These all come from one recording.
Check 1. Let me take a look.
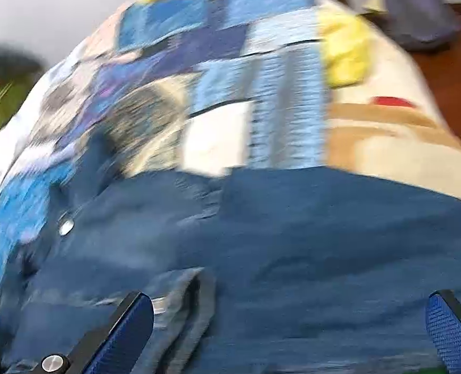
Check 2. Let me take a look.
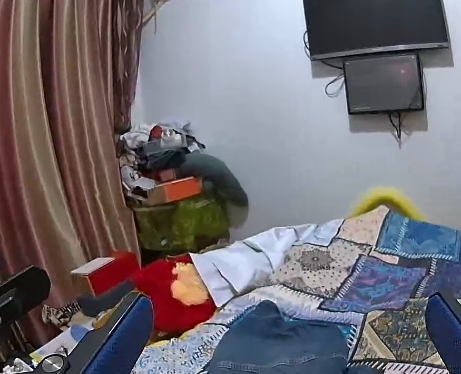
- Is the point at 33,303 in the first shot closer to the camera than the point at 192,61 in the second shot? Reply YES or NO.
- YES
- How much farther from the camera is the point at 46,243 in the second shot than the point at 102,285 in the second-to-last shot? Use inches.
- 51.5in
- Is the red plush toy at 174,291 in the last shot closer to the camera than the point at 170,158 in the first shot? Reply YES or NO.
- NO
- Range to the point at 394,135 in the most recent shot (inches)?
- around 59.9in
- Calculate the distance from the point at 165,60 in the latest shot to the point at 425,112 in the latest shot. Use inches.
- around 70.7in
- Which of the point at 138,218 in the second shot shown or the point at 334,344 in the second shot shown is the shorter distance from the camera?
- the point at 334,344 in the second shot shown
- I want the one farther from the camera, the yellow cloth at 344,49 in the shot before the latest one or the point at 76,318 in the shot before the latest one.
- the yellow cloth at 344,49 in the shot before the latest one
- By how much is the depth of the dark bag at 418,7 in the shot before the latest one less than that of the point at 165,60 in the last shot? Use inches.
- 46.4in
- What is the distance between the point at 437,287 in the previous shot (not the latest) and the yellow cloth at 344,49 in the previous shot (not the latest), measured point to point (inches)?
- around 14.6in
